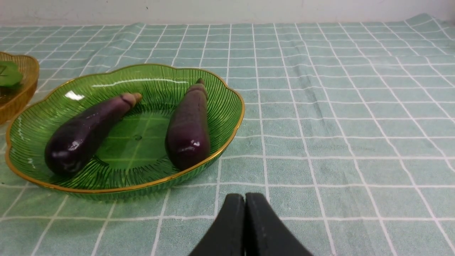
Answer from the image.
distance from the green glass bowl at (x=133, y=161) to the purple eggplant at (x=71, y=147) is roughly 6.1 centimeters
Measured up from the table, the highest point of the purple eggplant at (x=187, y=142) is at 4.6 centimeters.
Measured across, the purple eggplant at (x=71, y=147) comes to 3.8 centimeters.
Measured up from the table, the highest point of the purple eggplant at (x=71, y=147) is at 4.1 centimeters.
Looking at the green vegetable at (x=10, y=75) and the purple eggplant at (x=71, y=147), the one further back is the green vegetable.
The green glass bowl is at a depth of 34.7 centimeters.
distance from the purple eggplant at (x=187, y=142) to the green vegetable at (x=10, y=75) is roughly 33.2 centimeters
